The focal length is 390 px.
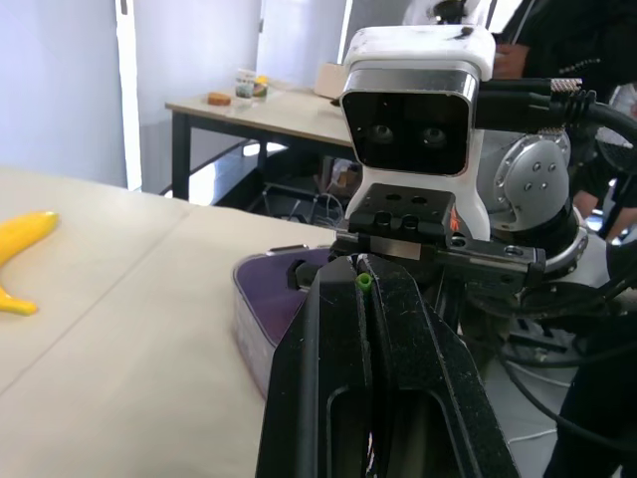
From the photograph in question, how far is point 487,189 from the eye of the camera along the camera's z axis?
0.228 metres

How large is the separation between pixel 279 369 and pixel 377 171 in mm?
107

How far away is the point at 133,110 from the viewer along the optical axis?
111.5cm

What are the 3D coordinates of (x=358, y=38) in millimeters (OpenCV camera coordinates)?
(13, -66, 130)

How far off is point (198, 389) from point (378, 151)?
0.263m

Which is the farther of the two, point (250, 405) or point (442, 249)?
point (250, 405)

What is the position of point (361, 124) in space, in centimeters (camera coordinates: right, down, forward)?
(1.4, -4.0, 13.9)

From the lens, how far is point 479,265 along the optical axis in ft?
0.447

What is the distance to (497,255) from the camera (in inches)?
5.34

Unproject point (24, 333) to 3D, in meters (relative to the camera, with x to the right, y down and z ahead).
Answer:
(-0.263, 0.084, 0.343)

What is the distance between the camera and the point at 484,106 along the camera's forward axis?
123 millimetres

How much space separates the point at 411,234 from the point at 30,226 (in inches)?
19.43

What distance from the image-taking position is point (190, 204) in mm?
627

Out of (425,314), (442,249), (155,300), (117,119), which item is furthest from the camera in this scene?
(117,119)

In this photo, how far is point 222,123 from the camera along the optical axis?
1175mm

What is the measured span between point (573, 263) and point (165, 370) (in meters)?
0.327

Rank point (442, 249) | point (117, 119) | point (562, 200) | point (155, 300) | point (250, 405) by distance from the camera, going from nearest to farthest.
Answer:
point (442, 249)
point (562, 200)
point (250, 405)
point (155, 300)
point (117, 119)

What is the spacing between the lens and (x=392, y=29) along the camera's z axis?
0.419ft

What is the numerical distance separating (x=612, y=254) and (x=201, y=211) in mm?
521

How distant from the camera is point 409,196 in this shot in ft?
0.492

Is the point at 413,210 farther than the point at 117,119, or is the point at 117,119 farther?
the point at 117,119

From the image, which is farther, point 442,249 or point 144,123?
point 144,123

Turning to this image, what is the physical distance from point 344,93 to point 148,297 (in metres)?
0.356
